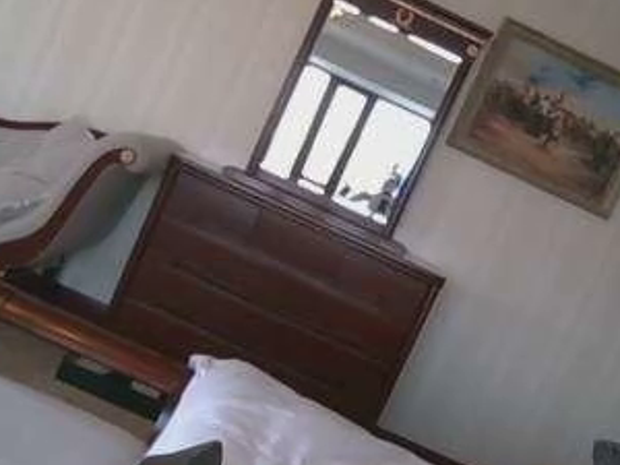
Give the 3D distance separating the spot at column 575, row 81 and the spot at column 339, row 218. (Unit: feet) Just the number.
=> 3.9
How far away does the spot at column 7, row 71 sit from the point where this was shot, in feet? Just the number.
=> 11.7
How far do you reckon the spot at column 7, row 71 is from the spot at column 375, row 199, in feet? Just the number.
=> 5.4
The spot at column 331, row 342 is how far from the spot at column 530, row 261, in feet? Just the number.
=> 3.4
Along the viewing direction, how far away is the spot at column 313, row 160, in feet? Just the number.
=> 11.6
